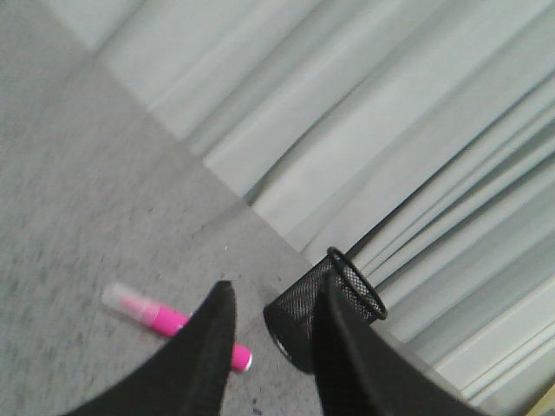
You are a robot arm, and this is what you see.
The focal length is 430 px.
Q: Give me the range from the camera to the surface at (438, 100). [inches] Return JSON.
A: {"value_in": 26.4}
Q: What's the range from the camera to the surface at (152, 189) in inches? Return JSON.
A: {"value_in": 16.8}
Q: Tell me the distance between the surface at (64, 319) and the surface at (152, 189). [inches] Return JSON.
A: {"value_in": 8.3}
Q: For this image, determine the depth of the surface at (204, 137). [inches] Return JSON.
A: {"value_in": 25.1}
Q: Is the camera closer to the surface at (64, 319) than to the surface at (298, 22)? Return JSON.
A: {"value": true}
